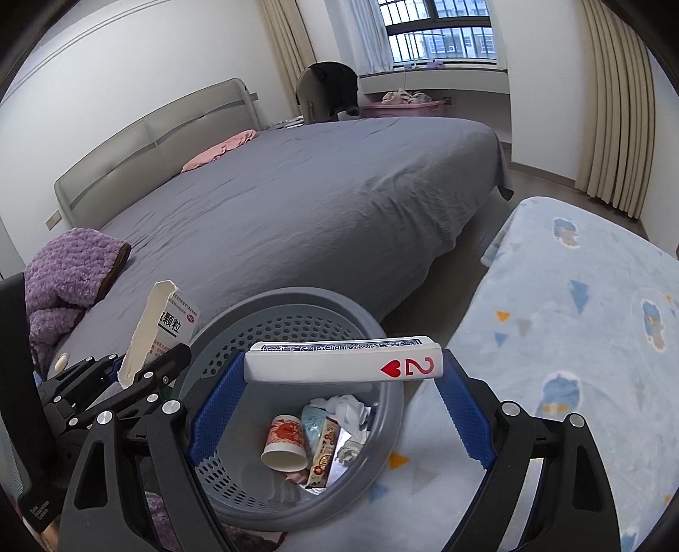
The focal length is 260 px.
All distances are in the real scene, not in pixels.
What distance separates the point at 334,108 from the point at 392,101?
55.9 centimetres

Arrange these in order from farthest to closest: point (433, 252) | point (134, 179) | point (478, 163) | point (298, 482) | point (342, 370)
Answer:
point (134, 179), point (478, 163), point (433, 252), point (298, 482), point (342, 370)

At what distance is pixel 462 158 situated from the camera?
0.621 meters

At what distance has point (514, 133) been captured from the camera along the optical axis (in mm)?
1261

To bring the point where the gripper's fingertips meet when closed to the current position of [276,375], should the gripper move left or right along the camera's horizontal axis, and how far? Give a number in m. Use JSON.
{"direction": "left", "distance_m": 0.030}

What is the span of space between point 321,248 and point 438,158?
0.415 meters

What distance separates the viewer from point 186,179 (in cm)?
126.9

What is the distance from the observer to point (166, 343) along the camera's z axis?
0.149 meters

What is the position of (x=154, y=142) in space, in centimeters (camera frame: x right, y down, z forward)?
(-148.2, -116.5, 142.2)

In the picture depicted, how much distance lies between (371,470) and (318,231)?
0.349m

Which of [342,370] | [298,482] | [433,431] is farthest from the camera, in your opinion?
[298,482]

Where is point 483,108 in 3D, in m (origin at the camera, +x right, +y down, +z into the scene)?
(1.246, -1.589, 1.627)

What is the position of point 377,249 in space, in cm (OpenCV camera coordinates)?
(6.8, -7.6, 48.7)

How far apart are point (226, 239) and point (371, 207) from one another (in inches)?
10.68

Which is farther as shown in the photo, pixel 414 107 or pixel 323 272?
pixel 414 107

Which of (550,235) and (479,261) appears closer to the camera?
(550,235)

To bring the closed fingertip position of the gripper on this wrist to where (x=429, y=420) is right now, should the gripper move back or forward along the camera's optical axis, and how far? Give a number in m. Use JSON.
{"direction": "forward", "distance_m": 0.055}

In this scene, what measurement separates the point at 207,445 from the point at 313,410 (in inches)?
15.75

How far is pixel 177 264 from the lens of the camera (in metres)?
0.422

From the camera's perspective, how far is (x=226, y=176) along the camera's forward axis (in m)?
0.874

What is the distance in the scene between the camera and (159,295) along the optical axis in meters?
0.156

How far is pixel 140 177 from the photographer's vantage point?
4.776 ft

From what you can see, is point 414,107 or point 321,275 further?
point 414,107

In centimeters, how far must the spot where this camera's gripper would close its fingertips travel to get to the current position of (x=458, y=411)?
6.3

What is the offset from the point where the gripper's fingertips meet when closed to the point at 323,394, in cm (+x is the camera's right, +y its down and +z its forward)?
(-3.3, 14.9, 31.0)

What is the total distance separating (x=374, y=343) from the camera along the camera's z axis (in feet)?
0.375

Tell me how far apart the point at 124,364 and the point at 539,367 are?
344mm
